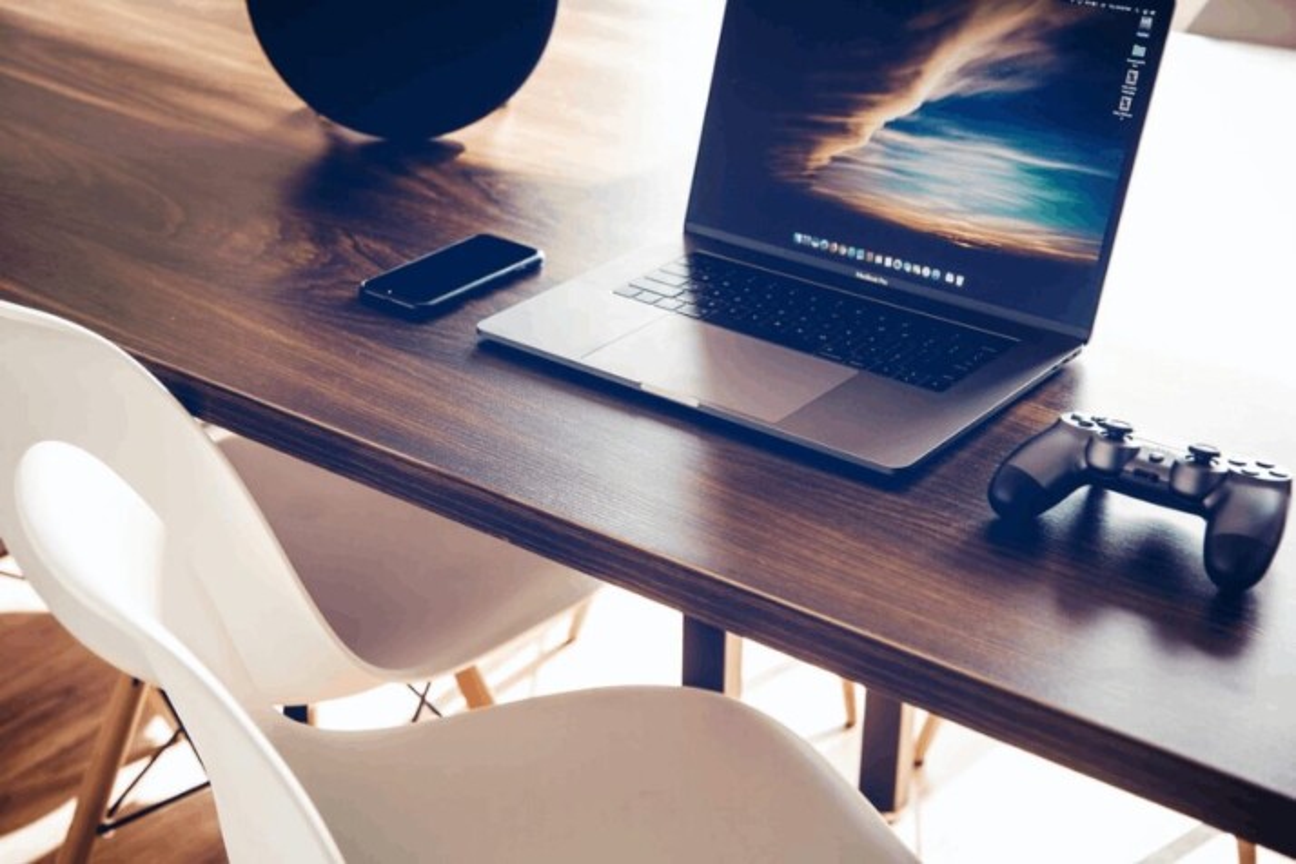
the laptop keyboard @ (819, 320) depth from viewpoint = 1.53 metres
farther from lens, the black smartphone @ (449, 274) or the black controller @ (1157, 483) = the black smartphone
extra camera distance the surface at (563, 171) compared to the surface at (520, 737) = 0.33 metres
